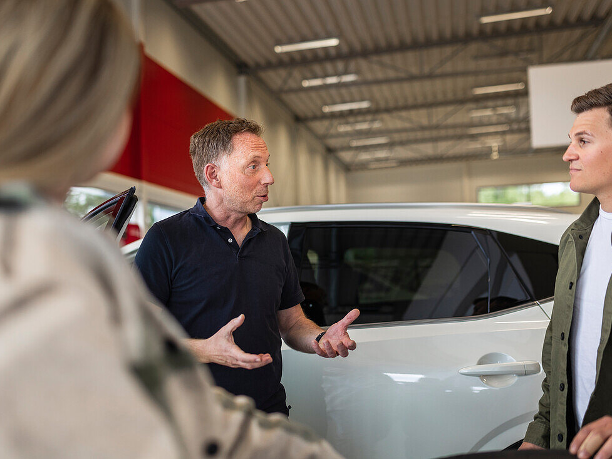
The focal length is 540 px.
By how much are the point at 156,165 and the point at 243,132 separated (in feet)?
21.9

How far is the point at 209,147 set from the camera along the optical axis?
78.6 inches

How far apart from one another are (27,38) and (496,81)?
14.7 metres

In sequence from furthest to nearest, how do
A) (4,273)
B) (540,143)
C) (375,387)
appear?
1. (540,143)
2. (375,387)
3. (4,273)

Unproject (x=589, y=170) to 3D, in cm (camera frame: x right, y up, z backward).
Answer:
(81, 17, -156)

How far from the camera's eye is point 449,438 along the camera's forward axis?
6.32 feet

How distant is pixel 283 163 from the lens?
14657 mm

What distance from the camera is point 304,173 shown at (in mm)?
16735

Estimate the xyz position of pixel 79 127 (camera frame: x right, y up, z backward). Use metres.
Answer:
(-0.25, 0.11, -0.60)

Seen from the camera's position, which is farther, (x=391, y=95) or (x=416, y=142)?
(x=416, y=142)

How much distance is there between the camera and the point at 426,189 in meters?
22.2

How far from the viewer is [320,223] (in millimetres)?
2321

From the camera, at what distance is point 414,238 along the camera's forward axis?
7.44ft

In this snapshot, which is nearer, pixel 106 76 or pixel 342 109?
pixel 106 76

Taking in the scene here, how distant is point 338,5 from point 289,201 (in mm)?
6609

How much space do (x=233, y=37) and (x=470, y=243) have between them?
31.1 feet

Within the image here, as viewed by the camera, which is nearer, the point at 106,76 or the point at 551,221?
the point at 106,76

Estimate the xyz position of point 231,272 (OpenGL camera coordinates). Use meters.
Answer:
(-0.24, -0.14, -1.77)

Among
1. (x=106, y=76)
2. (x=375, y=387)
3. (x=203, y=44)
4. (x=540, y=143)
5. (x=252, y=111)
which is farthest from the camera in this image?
(x=252, y=111)

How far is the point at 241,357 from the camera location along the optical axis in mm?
1298

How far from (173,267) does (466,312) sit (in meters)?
1.10

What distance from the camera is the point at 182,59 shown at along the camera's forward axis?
941cm

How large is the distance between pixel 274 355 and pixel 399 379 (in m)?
0.48
